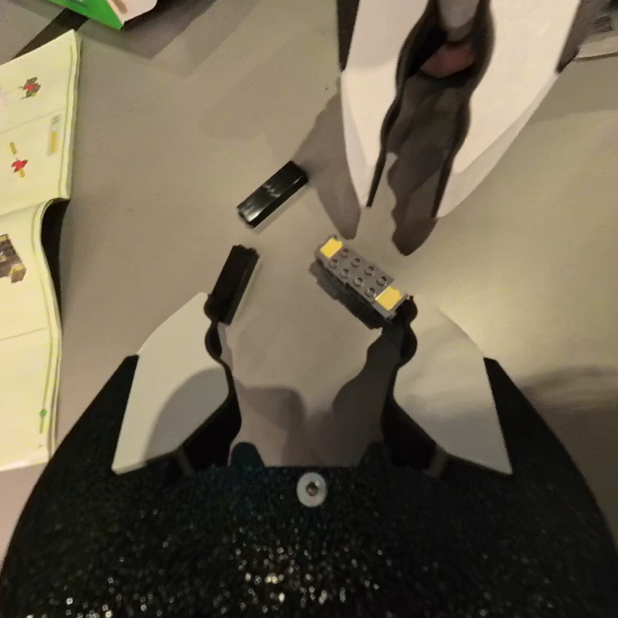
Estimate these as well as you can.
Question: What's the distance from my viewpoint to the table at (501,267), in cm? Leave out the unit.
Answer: 13.9

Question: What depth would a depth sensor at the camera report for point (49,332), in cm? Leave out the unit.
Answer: 17.7

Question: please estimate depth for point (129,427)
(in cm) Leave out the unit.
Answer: 6.4

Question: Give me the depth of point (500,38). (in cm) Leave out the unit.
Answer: 9.1

